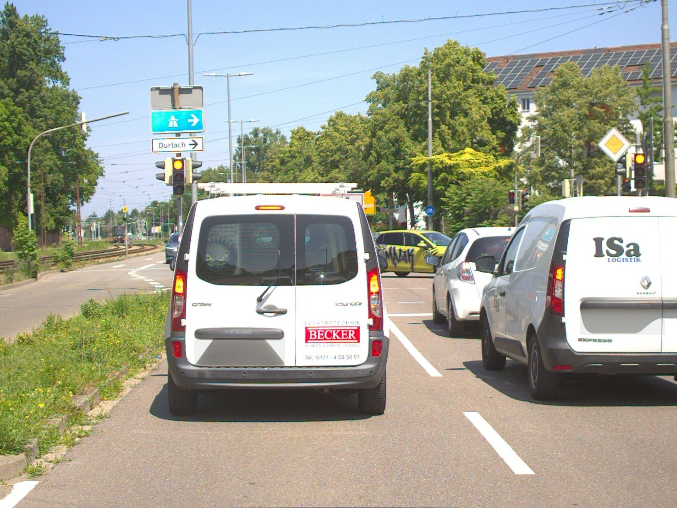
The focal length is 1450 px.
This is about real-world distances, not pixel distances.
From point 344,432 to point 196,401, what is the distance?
1353mm

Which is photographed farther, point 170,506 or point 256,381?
point 256,381

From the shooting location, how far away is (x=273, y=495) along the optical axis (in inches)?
325

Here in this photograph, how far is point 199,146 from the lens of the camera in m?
32.9

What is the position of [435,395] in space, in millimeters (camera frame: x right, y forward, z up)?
(878, 13172, -1277)

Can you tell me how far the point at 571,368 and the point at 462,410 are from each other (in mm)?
978

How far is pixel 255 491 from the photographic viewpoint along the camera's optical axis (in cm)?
844

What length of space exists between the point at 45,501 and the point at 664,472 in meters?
3.86

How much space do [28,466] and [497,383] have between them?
255 inches

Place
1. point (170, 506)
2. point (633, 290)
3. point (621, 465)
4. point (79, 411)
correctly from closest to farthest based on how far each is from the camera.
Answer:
point (170, 506), point (621, 465), point (79, 411), point (633, 290)

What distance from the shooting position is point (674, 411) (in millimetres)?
12160

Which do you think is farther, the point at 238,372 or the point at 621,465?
the point at 238,372

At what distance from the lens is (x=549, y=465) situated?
936 centimetres

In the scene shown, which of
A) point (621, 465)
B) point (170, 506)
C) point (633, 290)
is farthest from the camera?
point (633, 290)

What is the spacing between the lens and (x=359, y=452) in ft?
32.6

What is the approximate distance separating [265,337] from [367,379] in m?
0.84

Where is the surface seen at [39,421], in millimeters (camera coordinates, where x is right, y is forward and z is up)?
(-2019, 9781, -1123)

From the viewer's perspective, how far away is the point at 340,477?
885 centimetres

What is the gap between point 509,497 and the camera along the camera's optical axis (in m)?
8.18

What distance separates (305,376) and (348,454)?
4.58 feet

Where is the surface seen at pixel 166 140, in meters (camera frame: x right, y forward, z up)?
(-3.90, 32.87, 2.56)

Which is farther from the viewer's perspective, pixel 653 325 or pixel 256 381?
pixel 653 325

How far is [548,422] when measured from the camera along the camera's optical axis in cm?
1142
